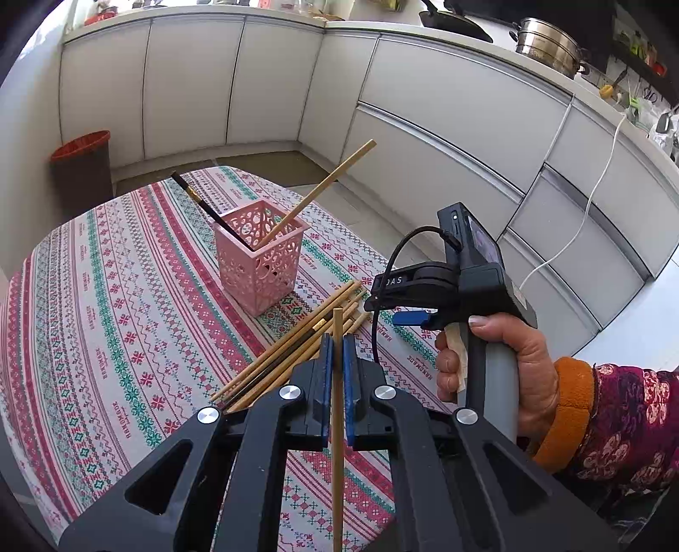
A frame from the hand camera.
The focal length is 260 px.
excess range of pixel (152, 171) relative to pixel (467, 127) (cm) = 29
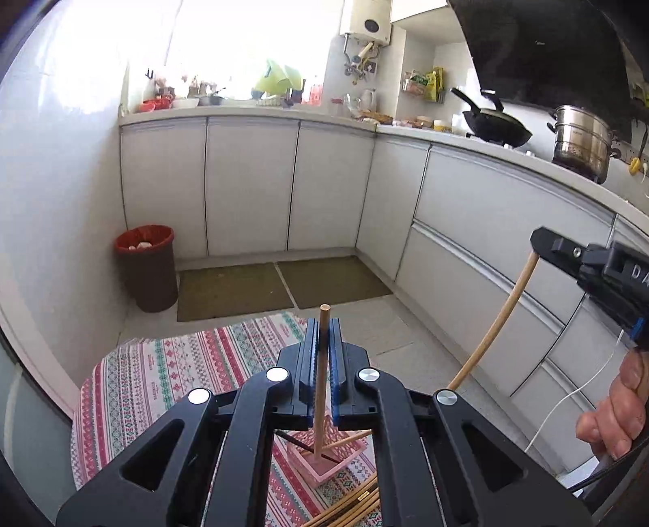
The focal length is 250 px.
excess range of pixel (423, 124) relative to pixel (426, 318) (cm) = 32
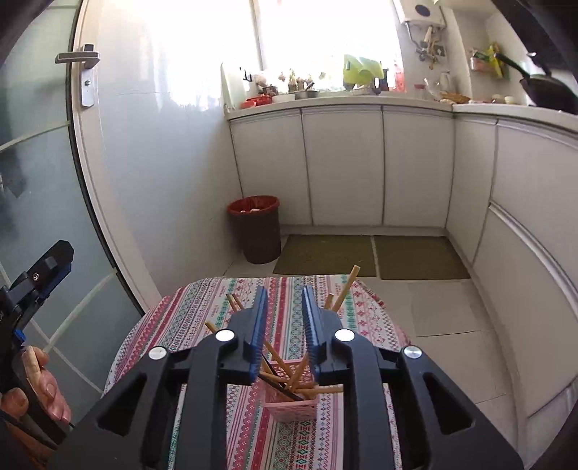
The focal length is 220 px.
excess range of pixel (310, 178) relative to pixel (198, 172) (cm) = 27
